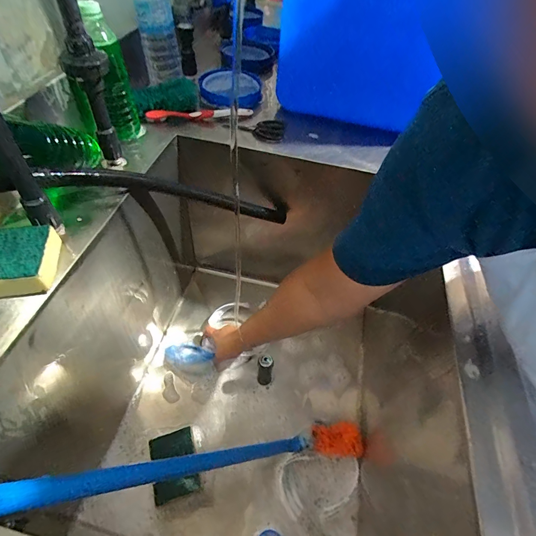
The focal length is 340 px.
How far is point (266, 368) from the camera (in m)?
0.62
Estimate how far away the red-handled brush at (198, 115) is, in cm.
59.0
